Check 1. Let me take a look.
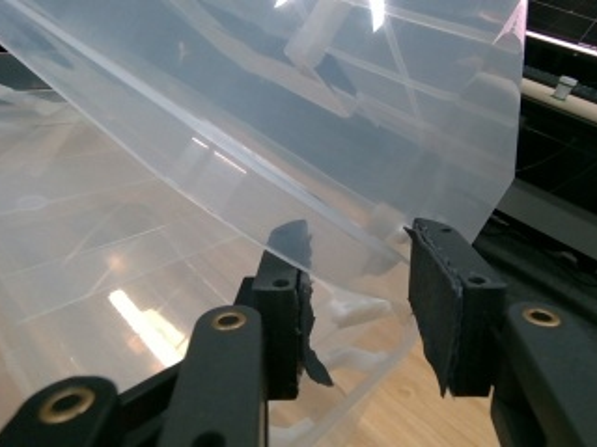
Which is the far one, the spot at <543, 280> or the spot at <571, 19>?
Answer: The spot at <543, 280>
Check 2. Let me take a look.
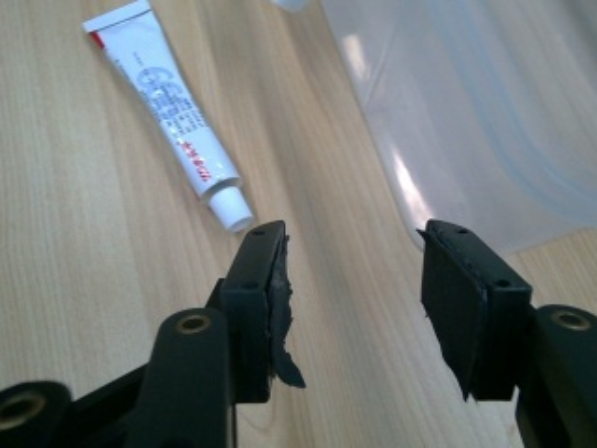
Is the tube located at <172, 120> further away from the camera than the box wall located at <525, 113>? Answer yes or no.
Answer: No
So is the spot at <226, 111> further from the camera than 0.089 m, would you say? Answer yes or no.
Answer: Yes
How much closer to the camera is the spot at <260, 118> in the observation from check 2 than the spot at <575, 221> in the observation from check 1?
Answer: 1.20 m
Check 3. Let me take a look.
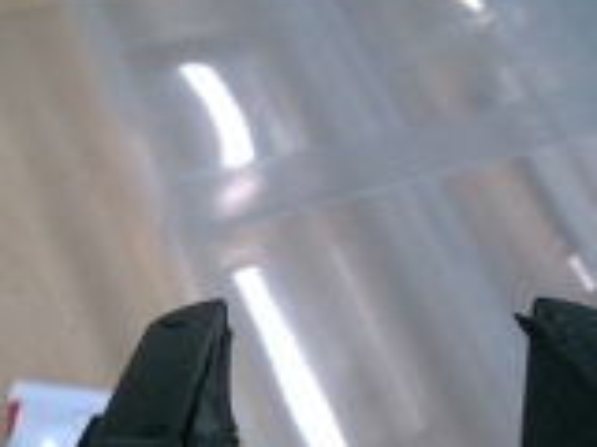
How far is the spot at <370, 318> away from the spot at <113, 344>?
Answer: 0.10 m
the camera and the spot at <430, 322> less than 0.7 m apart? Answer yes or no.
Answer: Yes
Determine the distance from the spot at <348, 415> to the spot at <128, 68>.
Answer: 0.17 m
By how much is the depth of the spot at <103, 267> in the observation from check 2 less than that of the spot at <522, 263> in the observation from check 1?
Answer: 1.56 m
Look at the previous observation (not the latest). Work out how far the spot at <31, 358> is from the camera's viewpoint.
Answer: 0.17 m
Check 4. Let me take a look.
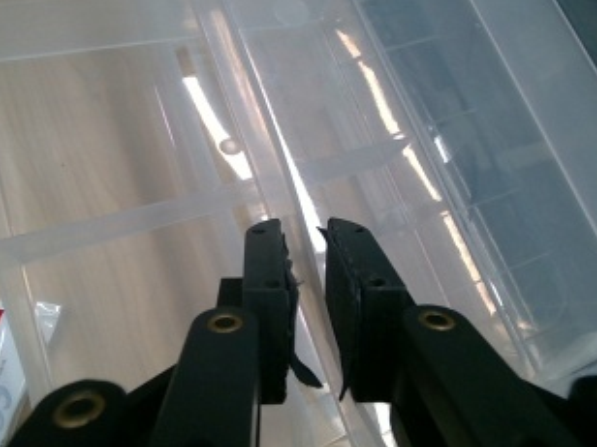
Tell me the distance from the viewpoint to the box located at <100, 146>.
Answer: 0.28 m
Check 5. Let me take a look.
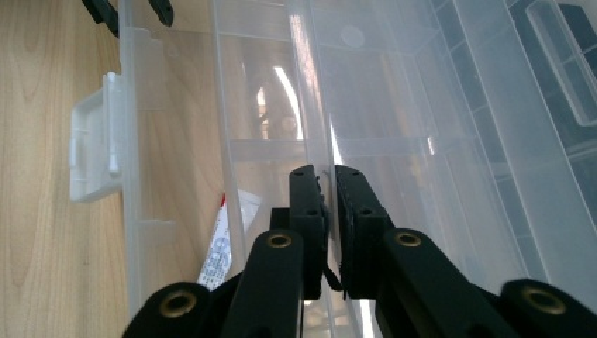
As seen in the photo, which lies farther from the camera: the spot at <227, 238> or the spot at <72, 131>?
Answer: The spot at <227, 238>
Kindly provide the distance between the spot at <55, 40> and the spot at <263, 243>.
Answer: 0.32 m
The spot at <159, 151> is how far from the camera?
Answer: 0.27 m
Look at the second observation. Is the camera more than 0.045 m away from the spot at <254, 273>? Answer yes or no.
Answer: Yes
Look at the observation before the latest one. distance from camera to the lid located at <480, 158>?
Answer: 0.36 m
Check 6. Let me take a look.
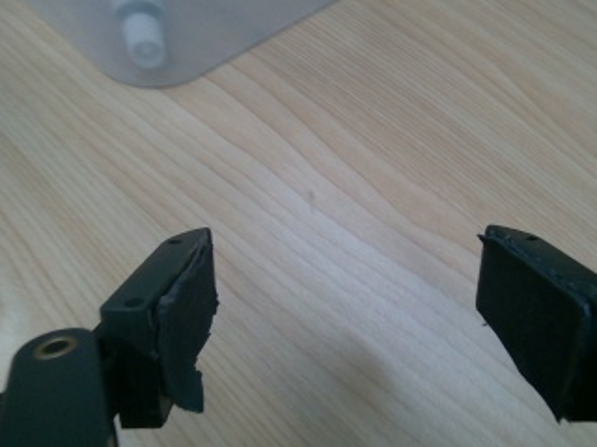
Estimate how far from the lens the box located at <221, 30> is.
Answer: 0.19 m
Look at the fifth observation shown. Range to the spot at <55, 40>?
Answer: 0.27 m
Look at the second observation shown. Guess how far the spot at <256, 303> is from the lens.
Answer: 0.07 m
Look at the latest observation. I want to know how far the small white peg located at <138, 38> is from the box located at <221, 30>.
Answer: 0.05 m
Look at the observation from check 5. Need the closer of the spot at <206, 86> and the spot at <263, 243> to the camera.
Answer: The spot at <263, 243>
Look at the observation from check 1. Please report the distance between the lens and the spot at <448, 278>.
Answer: 0.08 m
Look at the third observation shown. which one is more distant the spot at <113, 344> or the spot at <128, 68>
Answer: The spot at <128, 68>
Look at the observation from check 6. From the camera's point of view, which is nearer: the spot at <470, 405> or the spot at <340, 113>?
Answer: The spot at <470, 405>
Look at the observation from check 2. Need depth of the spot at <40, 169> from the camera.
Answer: 0.19 m
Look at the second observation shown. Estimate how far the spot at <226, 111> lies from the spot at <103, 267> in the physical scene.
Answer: 0.09 m
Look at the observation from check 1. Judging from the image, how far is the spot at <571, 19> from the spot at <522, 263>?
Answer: 0.99 m
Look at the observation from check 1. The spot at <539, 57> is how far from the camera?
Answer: 1.36 m
